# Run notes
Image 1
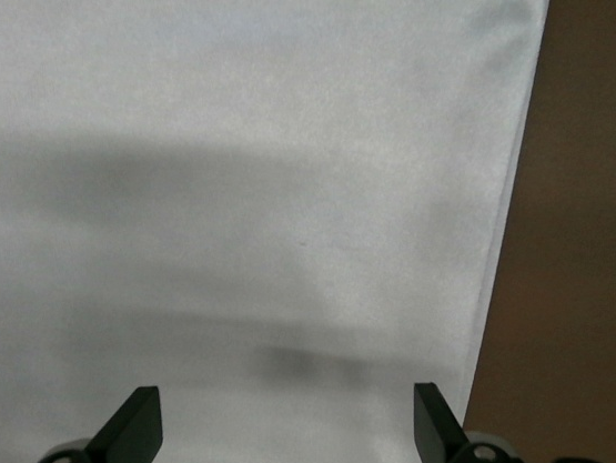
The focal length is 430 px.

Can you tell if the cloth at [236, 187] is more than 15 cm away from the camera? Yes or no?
yes

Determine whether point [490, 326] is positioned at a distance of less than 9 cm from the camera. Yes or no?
no

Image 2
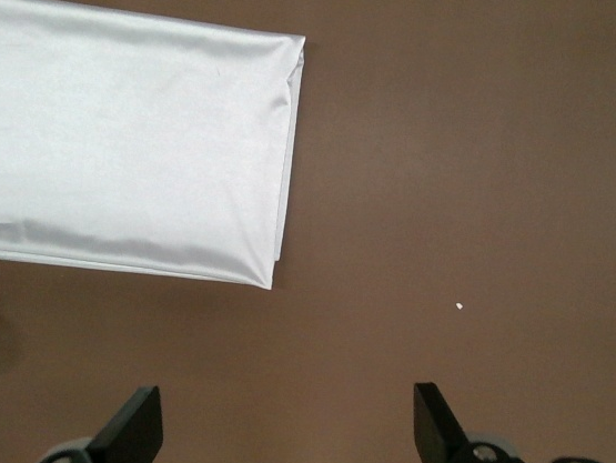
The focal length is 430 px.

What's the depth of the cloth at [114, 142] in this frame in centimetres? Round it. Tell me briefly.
About 60 cm from the camera.

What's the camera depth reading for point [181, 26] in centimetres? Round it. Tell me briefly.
The depth is 58 cm.

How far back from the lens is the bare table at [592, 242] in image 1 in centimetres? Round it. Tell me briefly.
About 19 cm.

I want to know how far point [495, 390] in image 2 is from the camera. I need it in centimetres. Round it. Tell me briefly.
Depth: 66 cm.

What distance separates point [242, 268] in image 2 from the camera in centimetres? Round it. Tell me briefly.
Close to 61 cm.

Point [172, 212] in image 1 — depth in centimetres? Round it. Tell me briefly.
Close to 19 cm.

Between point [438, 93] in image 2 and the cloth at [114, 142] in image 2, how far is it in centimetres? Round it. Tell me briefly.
I get 46 cm.

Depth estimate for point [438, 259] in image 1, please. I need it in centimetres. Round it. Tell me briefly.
Estimated at 19 cm.

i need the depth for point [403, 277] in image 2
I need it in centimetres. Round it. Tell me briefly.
It's 63 cm away.

